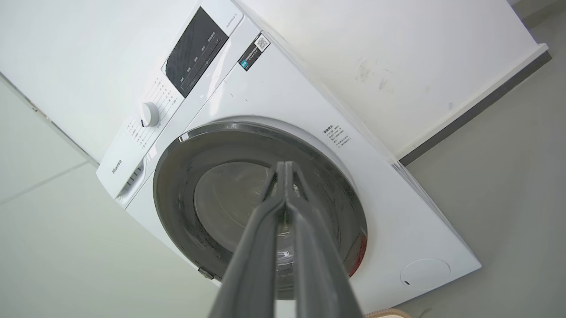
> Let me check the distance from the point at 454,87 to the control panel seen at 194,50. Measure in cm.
97.8 cm
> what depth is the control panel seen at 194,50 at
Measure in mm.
413 mm
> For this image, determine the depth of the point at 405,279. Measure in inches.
21.0 in
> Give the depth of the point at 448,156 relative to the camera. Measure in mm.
851 mm
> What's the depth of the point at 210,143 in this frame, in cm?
40.9 cm
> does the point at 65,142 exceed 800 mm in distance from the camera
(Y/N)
Y
